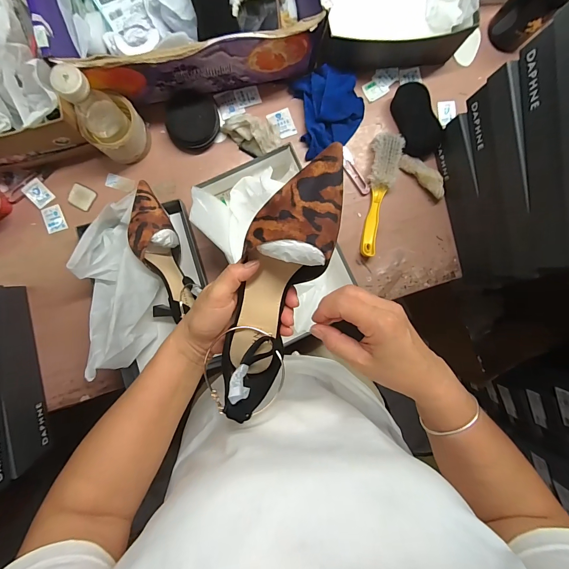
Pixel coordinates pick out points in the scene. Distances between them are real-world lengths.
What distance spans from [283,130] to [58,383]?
618mm

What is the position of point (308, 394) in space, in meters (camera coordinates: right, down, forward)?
(0.028, 0.128, 0.377)

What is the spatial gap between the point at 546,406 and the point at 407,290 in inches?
21.85

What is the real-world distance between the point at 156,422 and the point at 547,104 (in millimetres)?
586

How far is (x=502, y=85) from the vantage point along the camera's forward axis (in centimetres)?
45.2

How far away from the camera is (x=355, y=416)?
34.5cm

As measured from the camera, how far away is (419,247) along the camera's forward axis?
63.8 centimetres

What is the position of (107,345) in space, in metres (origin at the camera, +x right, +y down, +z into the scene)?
(-0.248, 0.086, 0.453)

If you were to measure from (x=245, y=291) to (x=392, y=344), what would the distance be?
0.504 ft

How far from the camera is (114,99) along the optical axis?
1.649ft

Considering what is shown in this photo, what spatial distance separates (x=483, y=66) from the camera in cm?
62.5

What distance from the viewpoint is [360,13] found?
576 mm

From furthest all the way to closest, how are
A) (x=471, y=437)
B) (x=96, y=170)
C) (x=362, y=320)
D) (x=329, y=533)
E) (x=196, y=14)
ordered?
1. (x=96, y=170)
2. (x=196, y=14)
3. (x=471, y=437)
4. (x=362, y=320)
5. (x=329, y=533)

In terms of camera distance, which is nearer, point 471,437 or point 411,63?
point 471,437

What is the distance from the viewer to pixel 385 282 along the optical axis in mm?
624

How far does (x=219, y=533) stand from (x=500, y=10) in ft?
2.92

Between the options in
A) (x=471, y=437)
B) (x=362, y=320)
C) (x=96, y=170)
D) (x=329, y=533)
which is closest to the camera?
(x=329, y=533)

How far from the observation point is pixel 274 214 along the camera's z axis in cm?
28.4

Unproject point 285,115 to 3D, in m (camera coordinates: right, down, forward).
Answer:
(0.002, -0.317, 0.606)

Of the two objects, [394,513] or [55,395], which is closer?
[394,513]

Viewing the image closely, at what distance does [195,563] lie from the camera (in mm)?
195

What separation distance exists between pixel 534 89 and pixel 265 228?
41.5cm

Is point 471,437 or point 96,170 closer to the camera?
point 471,437
